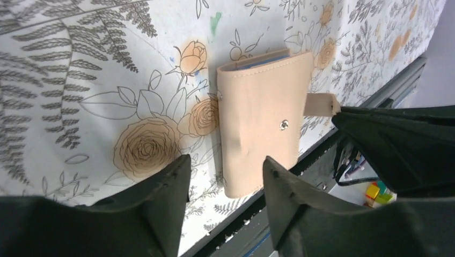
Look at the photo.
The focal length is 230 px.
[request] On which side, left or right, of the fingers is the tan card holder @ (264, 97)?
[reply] It's right for the tan card holder @ (264, 97).
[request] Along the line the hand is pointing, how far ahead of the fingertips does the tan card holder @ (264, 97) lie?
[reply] That'd be 0.8 inches.
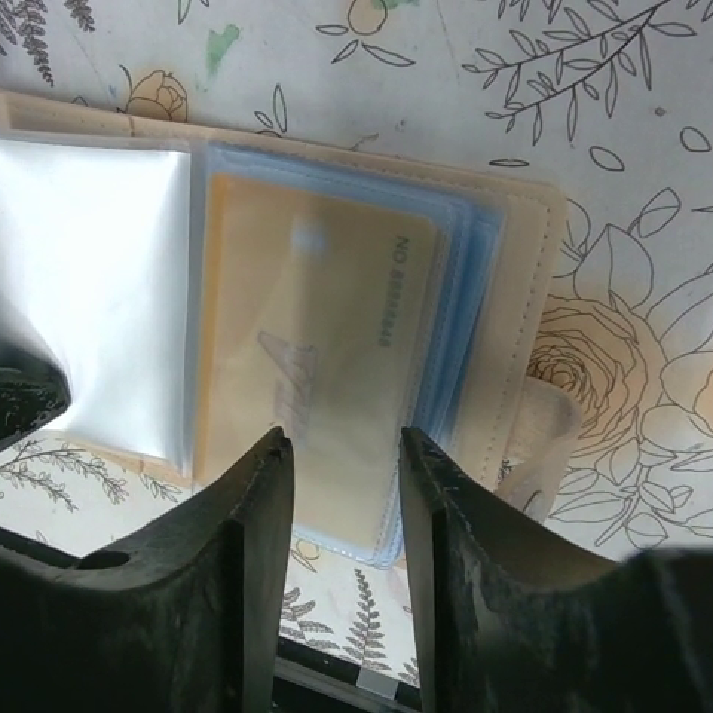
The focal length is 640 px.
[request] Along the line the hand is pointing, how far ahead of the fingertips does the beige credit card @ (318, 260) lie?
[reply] That'd be 1.2 inches.
